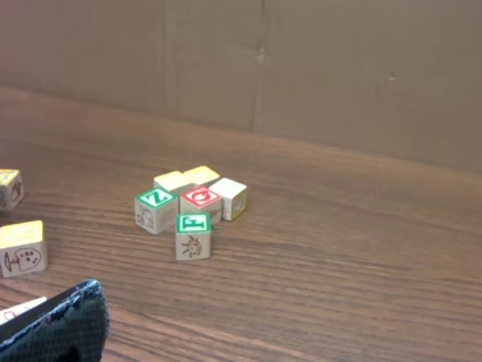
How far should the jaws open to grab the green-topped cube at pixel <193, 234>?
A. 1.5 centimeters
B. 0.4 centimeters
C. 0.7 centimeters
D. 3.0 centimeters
D
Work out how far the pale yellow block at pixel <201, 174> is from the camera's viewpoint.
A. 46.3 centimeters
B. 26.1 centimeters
A
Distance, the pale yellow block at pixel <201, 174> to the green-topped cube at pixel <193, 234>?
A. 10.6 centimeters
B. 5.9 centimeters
A
